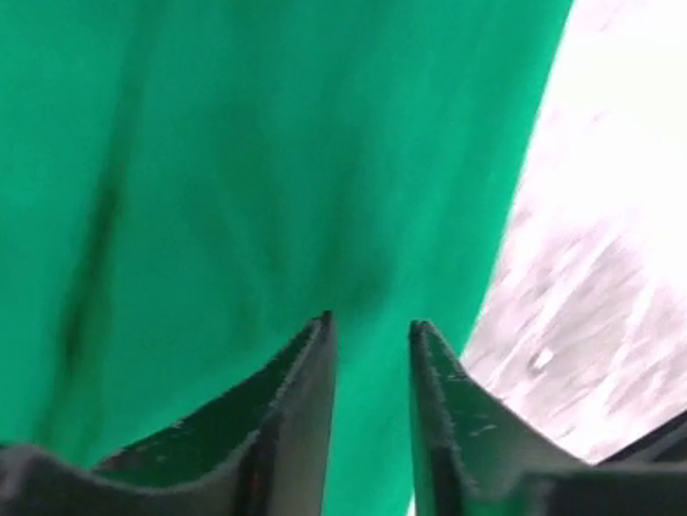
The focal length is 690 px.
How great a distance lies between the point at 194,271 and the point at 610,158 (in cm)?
13.1

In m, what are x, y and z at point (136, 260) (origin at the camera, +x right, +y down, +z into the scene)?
(-0.043, 0.001, 0.146)

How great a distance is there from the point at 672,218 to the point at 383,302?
120 millimetres

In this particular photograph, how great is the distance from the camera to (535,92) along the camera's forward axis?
0.179 m

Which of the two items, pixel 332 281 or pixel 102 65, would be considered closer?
pixel 102 65

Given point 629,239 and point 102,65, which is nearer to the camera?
point 102,65

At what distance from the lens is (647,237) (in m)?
0.233

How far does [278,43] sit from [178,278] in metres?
0.054

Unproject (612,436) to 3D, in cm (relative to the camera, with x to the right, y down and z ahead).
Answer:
(11.1, 7.4, 27.7)

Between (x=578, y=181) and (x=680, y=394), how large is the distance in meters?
0.145

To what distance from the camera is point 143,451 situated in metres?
0.079

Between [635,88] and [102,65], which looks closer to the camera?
[102,65]

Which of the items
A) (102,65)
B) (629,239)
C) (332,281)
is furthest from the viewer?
(629,239)

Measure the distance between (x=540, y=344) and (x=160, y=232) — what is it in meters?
0.137

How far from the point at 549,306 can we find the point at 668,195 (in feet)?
0.193

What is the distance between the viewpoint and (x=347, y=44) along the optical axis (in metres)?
0.146

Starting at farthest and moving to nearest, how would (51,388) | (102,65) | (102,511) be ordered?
(51,388) → (102,65) → (102,511)

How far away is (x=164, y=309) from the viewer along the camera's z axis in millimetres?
154

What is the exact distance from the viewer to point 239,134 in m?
0.144

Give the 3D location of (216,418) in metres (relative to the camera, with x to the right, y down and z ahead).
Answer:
(-0.016, 0.021, 0.092)

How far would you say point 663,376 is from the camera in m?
0.278

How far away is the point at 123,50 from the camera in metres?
0.126

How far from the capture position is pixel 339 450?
0.198 m
